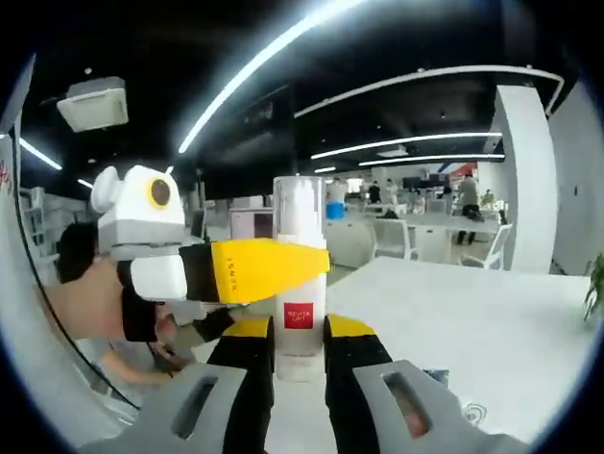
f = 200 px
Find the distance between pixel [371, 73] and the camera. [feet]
Approximately 7.0 feet
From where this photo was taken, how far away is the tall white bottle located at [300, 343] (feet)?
Approximately 0.3 feet
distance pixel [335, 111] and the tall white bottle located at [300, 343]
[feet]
Approximately 12.9 feet
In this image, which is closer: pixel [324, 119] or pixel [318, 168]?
Pixel [324, 119]
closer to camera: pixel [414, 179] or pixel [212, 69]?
Pixel [212, 69]
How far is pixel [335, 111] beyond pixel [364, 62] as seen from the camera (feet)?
Approximately 4.6 feet
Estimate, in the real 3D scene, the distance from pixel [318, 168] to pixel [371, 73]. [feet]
Approximately 12.4 feet
